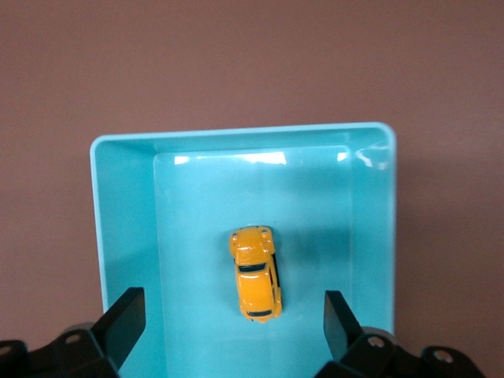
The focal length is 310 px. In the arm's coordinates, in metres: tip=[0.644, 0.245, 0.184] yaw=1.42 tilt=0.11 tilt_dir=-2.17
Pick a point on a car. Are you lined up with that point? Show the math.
Car: pixel (250, 243)
Spot straight below the gripper: (259, 245)
Gap right in the picture: about -0.009 m
Gap up in the picture: about 0.002 m
Picture right, in the arm's axes = (cos(yaw), sin(yaw)) = (cos(1.42), sin(1.42)) = (0.150, 0.989)
Picture up, in the arm's axes = (-sin(yaw), cos(yaw)) = (-0.989, 0.150)
Move = gap right * picture right + gap up * picture up = -0.009 * (0.150, 0.989) + 0.002 * (-0.989, 0.150) = (-0.003, -0.009) m
Goal = tip + move = (0.644, 0.245) + (-0.003, -0.009) = (0.641, 0.236) m
Length of the move = sqrt((-0.003)^2 + (-0.009)^2) = 0.009 m
Lined up (within 0.02 m)? 0.009 < 0.02, so yes
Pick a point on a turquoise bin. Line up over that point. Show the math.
Turquoise bin: pixel (172, 192)
Spot straight below the gripper: (259, 245)
Gap right in the picture: about -0.102 m
Gap up in the picture: about 0.056 m
Picture right, in the arm's axes = (cos(yaw), sin(yaw)) = (cos(1.42), sin(1.42)) = (0.150, 0.989)
Picture up, in the arm's axes = (-sin(yaw), cos(yaw)) = (-0.989, 0.150)
Move = gap right * picture right + gap up * picture up = -0.102 * (0.150, 0.989) + 0.056 * (-0.989, 0.150) = (-0.071, -0.092) m
Goal = tip + move = (0.644, 0.245) + (-0.071, -0.092) = (0.573, 0.153) m
Length of the move = sqrt((-0.071)^2 + (-0.092)^2) = 0.116 m
Lined up already (within 0.02 m)? 0.116 >= 0.02, so no
